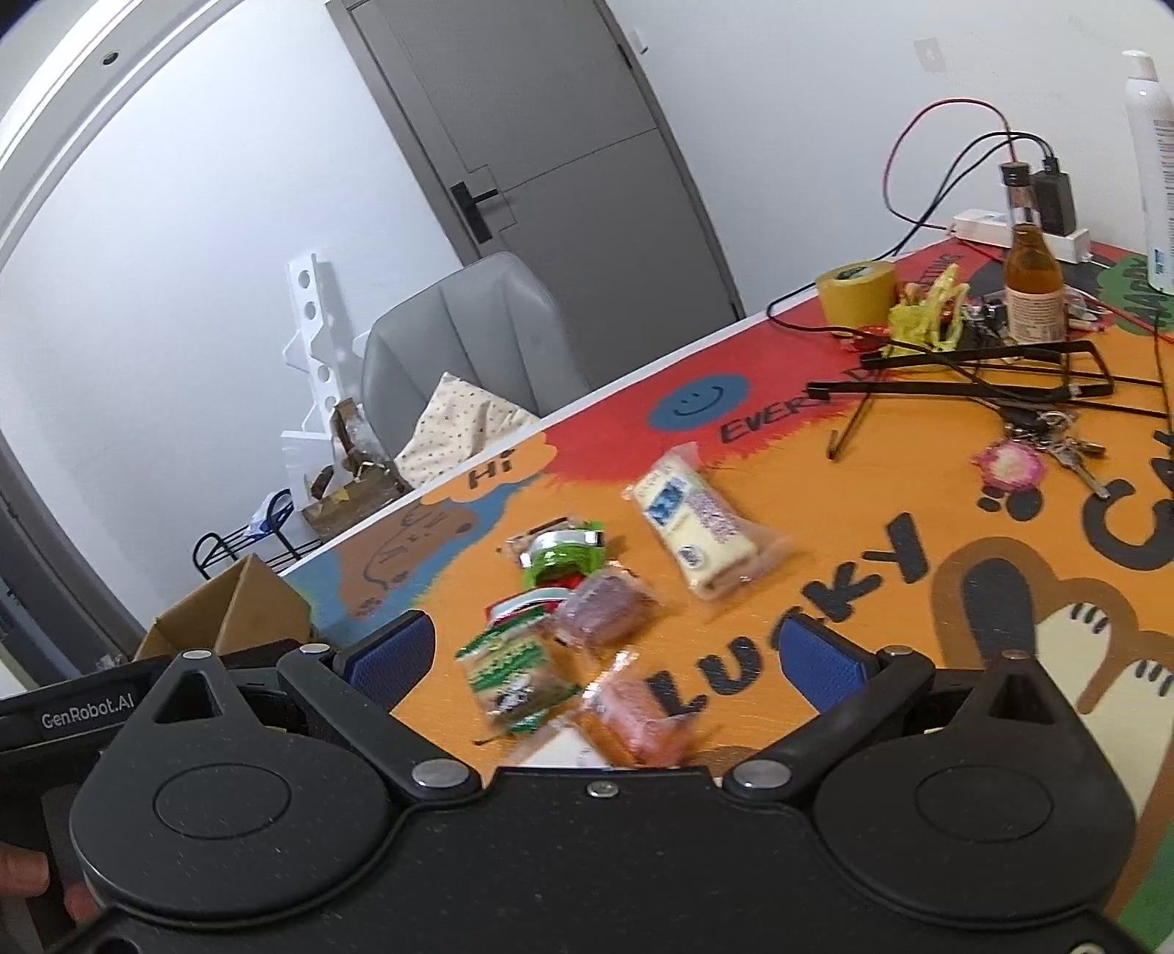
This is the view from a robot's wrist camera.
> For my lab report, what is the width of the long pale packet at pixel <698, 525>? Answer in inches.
About 1.7 inches across.
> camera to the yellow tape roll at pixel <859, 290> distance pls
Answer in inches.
Around 16.9 inches.
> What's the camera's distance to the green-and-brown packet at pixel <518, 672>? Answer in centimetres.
Close to 27.9 centimetres.
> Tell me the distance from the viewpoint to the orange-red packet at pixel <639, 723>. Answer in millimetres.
Its depth is about 225 millimetres.
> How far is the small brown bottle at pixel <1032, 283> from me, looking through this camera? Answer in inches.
Roughly 11.5 inches from the viewpoint.
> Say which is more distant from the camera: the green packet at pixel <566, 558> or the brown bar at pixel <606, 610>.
The green packet.
